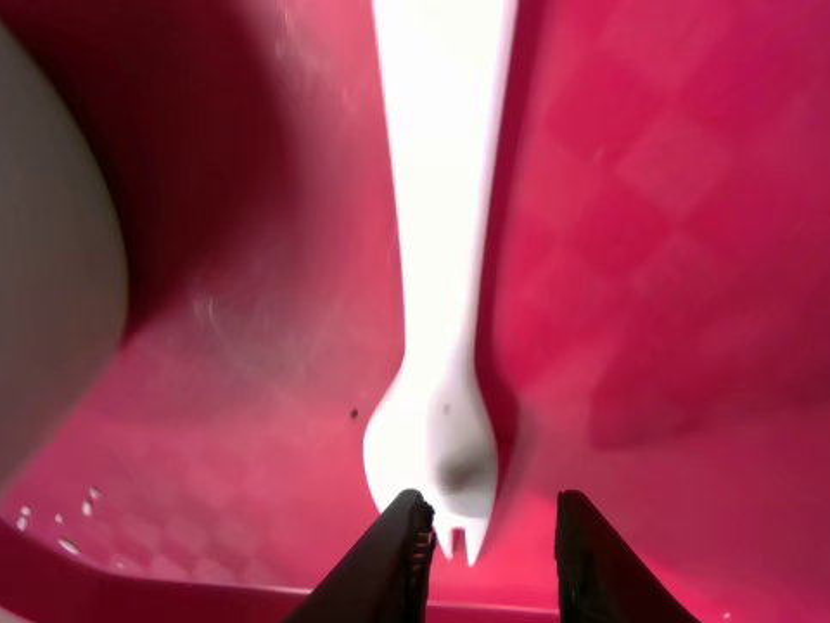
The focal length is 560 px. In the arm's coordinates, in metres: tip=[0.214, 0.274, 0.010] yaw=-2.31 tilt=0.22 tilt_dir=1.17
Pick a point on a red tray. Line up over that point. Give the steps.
Red tray: at (721, 260)
Spot straight below the gripper: (510, 442)
Gap right in the picture ≈ 0.032 m
Gap up in the picture ≈ 0.042 m
Picture right, in the arm's axes = (cos(yaw), sin(yaw)) = (cos(-2.31), sin(-2.31)) = (-0.674, -0.739)
Picture up, in the arm's axes = (-sin(yaw), cos(yaw)) = (0.739, -0.674)
Move = gap right · picture right + gap up · picture up = 0.032 · (-0.674, -0.739) + 0.042 · (0.739, -0.674) = (0.009, -0.052) m
Target = tip + move = (0.214, 0.274) + (0.009, -0.052) = (0.223, 0.222) m
Distance to move = √(0.009² + (-0.052)²) = 0.053 m
Already lined up (within 0.02 m)? 0.053 ≥ 0.02, so no
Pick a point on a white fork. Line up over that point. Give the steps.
White fork: at (436, 416)
Spot straight below the gripper: (510, 442)
Gap right in the picture ≈ -0.015 m
Gap up in the picture ≈ 0.006 m
Picture right, in the arm's axes = (cos(yaw), sin(yaw)) = (cos(-2.31), sin(-2.31)) = (-0.674, -0.739)
Picture up, in the arm's axes = (-sin(yaw), cos(yaw)) = (0.739, -0.674)
Move = gap right · picture right + gap up · picture up = -0.015 · (-0.674, -0.739) + 0.006 · (0.739, -0.674) = (0.015, 0.007) m
Target = tip + move = (0.214, 0.274) + (0.015, 0.007) = (0.229, 0.281) m
Distance to move = √(0.015² + 0.007²) = 0.017 m
Already lined up (within 0.02 m)? 0.017 < 0.02, so yes
